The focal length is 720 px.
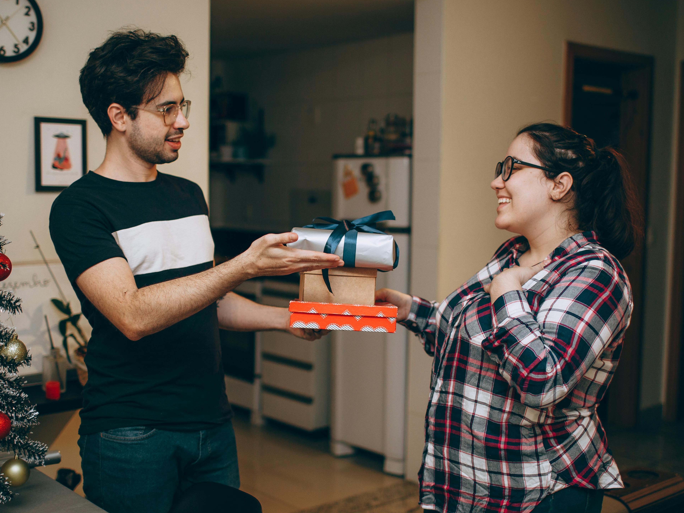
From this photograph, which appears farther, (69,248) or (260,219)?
(260,219)

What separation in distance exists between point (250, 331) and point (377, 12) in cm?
259

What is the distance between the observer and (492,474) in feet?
4.47

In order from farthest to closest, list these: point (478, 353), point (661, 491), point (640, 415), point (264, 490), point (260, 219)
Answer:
point (260, 219) → point (640, 415) → point (264, 490) → point (661, 491) → point (478, 353)

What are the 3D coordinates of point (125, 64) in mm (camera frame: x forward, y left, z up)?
(1551, 464, 410)

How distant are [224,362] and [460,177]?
7.16 feet

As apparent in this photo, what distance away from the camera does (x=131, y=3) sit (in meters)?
2.60

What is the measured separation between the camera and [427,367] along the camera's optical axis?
3611mm

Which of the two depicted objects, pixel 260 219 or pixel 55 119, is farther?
pixel 260 219

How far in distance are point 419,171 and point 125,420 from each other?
2375 millimetres

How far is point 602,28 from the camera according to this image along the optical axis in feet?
13.7

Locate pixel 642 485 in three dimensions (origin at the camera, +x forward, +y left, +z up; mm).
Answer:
(2260, -941, -719)

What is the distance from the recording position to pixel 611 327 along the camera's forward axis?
1.32m

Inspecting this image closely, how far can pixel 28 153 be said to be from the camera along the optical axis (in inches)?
95.5

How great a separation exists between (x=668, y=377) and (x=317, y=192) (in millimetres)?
2675

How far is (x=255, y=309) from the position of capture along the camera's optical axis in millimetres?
1842

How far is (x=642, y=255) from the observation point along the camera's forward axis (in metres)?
4.50

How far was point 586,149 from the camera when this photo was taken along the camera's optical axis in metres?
1.49

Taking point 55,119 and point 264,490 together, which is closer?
point 55,119

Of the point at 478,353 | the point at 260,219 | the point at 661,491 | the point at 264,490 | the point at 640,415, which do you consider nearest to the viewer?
the point at 478,353

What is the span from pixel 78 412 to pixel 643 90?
376cm

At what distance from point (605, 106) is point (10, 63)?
11.3ft

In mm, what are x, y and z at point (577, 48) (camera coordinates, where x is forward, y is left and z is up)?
(4086, -1324, 1169)
